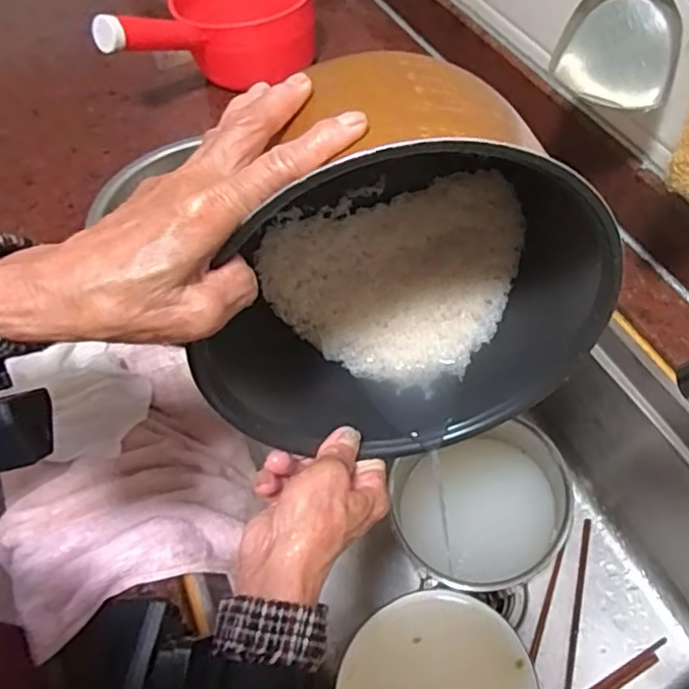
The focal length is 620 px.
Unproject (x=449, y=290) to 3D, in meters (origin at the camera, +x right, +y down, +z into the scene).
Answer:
(0.079, -0.040, 0.443)

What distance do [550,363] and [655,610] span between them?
39.0 cm

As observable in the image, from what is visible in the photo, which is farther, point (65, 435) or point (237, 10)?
point (237, 10)

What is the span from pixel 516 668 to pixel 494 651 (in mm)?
23

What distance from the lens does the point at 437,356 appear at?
0.447 metres

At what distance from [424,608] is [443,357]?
294mm

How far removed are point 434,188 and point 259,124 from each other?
0.178 meters

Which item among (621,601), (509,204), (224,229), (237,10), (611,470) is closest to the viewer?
(224,229)

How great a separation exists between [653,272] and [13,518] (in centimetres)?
57.5

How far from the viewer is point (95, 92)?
0.880 metres

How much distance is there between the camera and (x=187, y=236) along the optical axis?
258 millimetres

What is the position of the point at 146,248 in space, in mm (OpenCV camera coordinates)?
(-74, -39, 258)

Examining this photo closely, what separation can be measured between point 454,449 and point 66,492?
362mm

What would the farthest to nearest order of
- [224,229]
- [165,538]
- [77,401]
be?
[77,401], [165,538], [224,229]

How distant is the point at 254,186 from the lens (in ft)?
0.859

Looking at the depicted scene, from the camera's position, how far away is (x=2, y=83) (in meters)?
0.935

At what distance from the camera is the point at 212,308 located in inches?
10.66

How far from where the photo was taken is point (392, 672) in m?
0.585

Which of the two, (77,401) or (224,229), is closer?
(224,229)

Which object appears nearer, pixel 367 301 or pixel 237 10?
pixel 367 301

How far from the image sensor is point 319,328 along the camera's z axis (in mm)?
457

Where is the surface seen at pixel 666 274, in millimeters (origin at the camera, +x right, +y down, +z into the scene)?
(318, -69, 563)

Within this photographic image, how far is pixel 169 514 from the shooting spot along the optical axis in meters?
0.500
